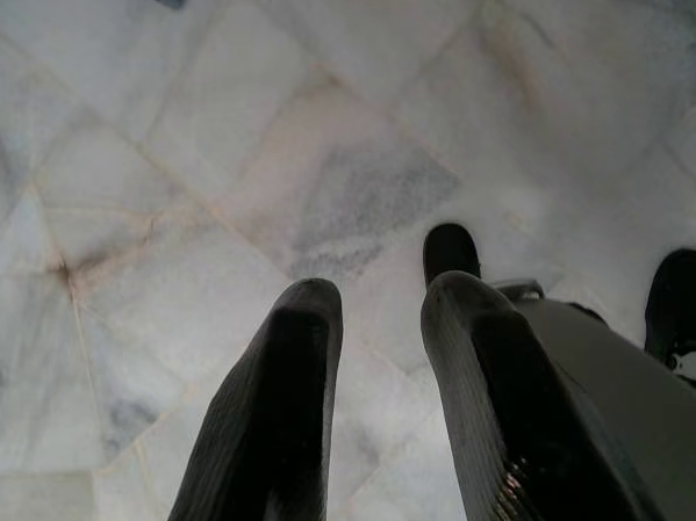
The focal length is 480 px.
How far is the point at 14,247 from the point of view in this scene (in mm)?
735

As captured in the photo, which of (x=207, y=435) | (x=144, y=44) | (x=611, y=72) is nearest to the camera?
(x=207, y=435)

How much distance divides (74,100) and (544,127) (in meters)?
0.663

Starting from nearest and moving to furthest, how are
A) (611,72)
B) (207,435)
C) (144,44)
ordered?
(207,435), (611,72), (144,44)

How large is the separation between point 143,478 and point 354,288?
1.485 feet

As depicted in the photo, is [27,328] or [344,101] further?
[27,328]

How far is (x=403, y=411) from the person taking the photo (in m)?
0.664

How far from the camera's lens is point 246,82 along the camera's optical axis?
0.654 metres

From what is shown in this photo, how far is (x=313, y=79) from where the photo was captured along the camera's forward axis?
64.1 centimetres

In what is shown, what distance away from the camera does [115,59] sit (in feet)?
2.235

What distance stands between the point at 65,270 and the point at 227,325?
10.63 inches

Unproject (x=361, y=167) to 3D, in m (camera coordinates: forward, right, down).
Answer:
(0.643, 0.019, -0.125)

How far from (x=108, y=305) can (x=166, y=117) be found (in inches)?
11.61

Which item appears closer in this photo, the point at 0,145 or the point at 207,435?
the point at 207,435

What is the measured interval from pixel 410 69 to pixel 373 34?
6.8 cm

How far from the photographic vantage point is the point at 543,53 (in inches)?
23.69

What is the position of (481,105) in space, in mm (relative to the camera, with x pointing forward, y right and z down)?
(616, 174, -202)

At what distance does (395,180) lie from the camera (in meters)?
0.638

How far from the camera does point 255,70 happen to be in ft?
2.137

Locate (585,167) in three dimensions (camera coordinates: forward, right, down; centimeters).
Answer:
(60.5, 30.4, -11.9)

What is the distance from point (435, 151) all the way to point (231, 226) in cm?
30.1

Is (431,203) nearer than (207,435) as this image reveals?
No

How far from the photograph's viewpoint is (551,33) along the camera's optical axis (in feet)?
1.964
